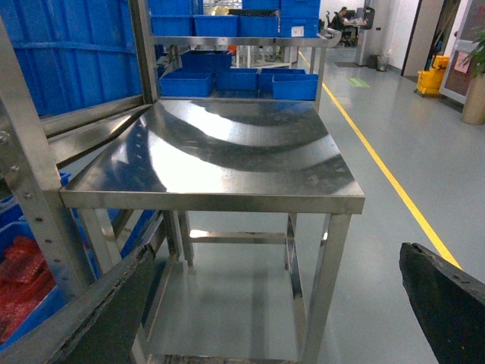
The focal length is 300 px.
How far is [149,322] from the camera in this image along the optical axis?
110.0cm

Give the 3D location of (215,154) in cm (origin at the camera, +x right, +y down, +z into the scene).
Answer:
(-7.2, -7.5, 68.1)

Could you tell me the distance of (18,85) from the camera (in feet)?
1.413

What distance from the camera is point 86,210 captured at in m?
0.554

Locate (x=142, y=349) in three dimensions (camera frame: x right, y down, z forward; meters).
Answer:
(-0.287, 0.438, 0.821)

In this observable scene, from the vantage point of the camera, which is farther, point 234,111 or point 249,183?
point 234,111

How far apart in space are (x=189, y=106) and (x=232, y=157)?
0.424 metres

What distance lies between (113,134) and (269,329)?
88.4cm

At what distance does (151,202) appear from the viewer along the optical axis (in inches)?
21.12

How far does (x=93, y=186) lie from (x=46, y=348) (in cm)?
54.1

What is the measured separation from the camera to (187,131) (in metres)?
0.806

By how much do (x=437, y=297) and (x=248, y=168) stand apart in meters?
0.547

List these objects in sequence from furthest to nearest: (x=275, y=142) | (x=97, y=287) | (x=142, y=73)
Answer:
1. (x=142, y=73)
2. (x=275, y=142)
3. (x=97, y=287)

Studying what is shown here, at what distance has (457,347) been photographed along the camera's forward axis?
0.077 m

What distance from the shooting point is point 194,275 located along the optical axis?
1.390m

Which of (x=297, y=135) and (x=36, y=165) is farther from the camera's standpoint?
(x=297, y=135)

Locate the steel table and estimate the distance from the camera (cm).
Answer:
[228, 158], 66.1 cm

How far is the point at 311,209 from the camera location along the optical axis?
533mm
